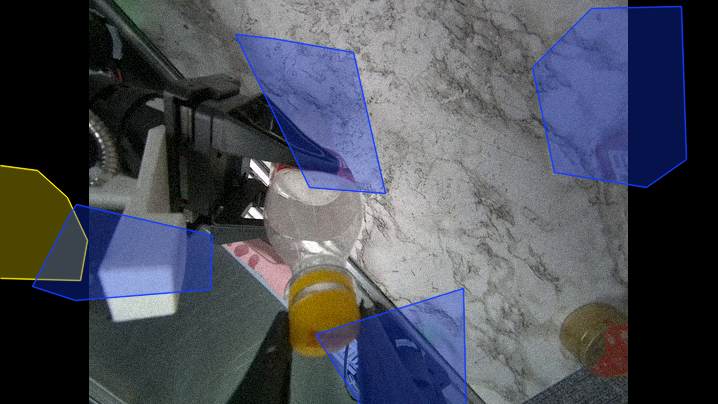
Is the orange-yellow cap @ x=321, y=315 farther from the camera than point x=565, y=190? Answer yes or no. No.
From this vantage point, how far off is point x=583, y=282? Around 15.9 inches.
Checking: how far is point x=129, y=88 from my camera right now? Around 5.1 inches.
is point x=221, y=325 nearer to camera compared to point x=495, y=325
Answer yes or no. Yes.
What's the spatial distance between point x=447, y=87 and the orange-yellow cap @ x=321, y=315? Around 12.1 inches.
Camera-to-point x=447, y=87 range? Around 11.9 inches.
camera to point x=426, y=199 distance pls Around 13.3 inches.
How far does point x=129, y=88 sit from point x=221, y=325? Around 13.9 inches.
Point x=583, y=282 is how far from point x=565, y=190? Around 6.0 inches.
